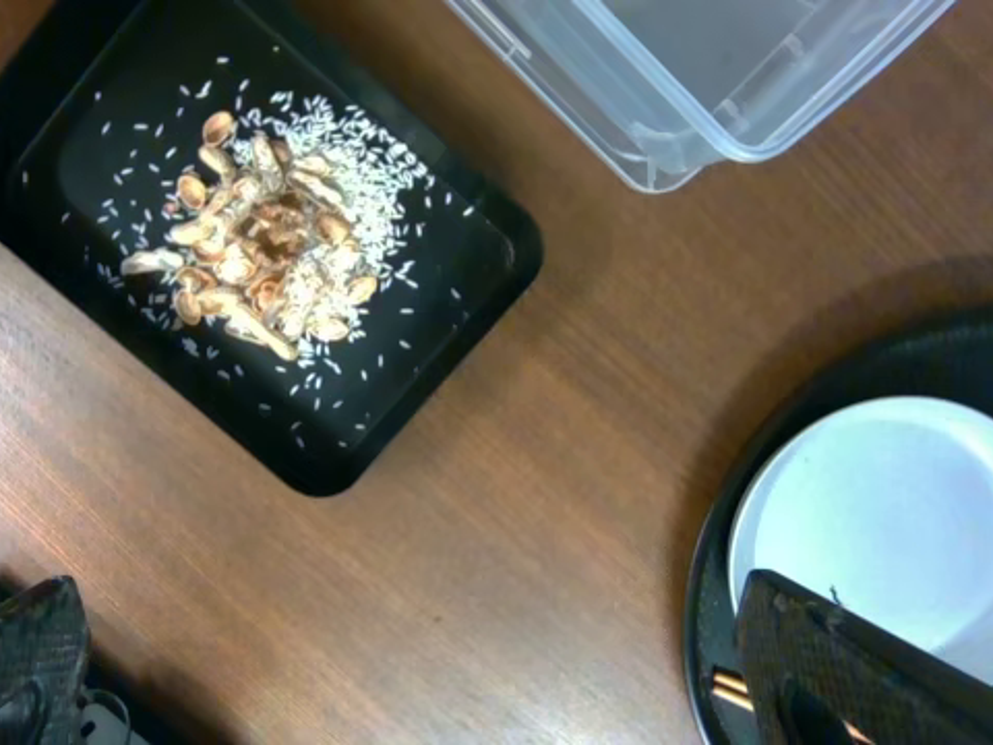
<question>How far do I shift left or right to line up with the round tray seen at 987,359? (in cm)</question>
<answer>Right: 32.3 centimetres.</answer>
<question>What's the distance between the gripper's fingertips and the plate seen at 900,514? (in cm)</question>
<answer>40.6 centimetres.</answer>
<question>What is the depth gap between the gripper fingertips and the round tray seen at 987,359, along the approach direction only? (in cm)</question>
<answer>27.3 centimetres.</answer>
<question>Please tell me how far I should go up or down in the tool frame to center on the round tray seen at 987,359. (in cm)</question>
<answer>Down: 8.6 centimetres.</answer>
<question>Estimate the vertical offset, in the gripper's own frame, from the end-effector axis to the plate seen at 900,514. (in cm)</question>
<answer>Down: 17.0 centimetres.</answer>
